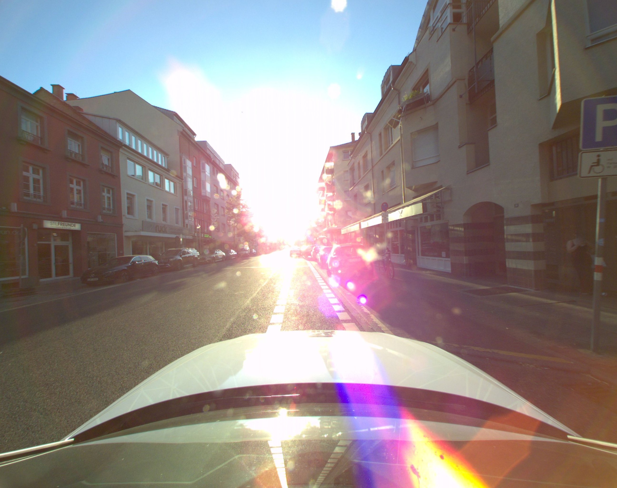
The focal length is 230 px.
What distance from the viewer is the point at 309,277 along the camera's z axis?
11.0 m

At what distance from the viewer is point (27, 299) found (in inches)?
354

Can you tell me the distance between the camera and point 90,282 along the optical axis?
1155cm

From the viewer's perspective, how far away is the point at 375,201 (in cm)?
1817

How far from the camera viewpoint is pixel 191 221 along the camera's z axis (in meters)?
29.0

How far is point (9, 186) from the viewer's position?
11141mm

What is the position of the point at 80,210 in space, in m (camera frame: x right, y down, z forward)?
(-14.76, -2.04, 14.65)

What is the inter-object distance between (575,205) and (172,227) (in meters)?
27.1

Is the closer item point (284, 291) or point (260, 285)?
point (284, 291)

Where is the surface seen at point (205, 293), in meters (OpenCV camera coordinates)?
(-3.61, 1.68, 7.74)

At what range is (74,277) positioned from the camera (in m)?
14.4

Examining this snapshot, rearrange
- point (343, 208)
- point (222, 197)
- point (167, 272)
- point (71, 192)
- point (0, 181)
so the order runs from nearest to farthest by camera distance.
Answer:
point (0, 181)
point (71, 192)
point (167, 272)
point (343, 208)
point (222, 197)

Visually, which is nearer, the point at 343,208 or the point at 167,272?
the point at 167,272

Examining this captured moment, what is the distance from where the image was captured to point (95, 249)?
16376 mm

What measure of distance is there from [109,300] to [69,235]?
465 inches

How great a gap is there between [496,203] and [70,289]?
18.5 metres

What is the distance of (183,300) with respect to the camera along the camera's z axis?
22.3ft

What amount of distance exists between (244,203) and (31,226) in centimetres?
2646

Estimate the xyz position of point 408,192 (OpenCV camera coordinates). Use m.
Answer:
(5.31, -2.74, 12.78)

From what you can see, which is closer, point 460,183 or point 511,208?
point 511,208

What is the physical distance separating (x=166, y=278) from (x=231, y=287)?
643 cm

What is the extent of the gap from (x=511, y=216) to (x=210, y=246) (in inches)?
1438

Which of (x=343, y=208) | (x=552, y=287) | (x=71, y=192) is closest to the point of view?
(x=552, y=287)
